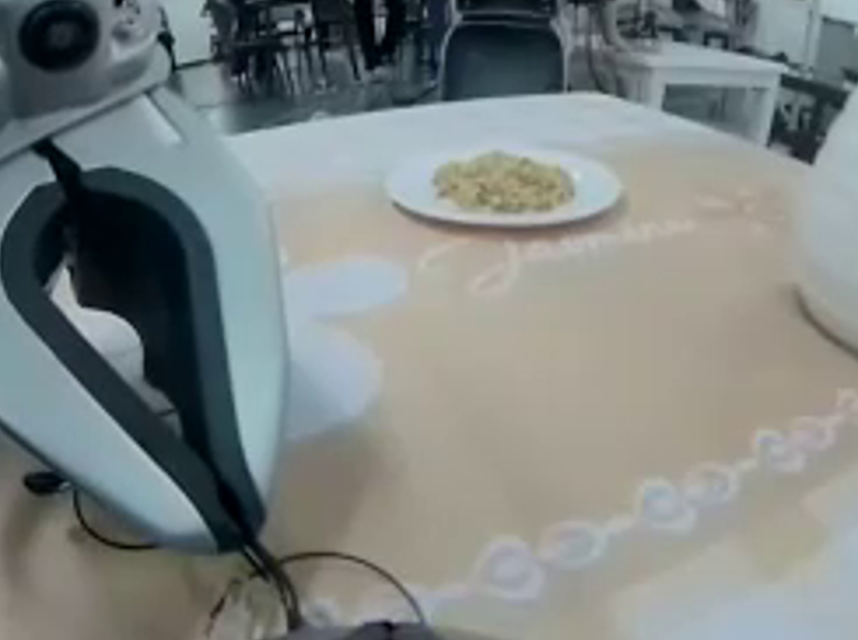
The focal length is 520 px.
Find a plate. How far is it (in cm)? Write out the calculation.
Pixel: (411, 190)
Opposite edges: (386, 185), (621, 185)
Apparent span = 621 - 386 = 235 px
True span ≈ 15.5 cm
Depth = focal length × true span / apparent span = 520 × 15.5 / 235 = 34.3 cm
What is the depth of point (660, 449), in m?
0.158
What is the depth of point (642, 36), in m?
1.470
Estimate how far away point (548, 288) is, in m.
0.240
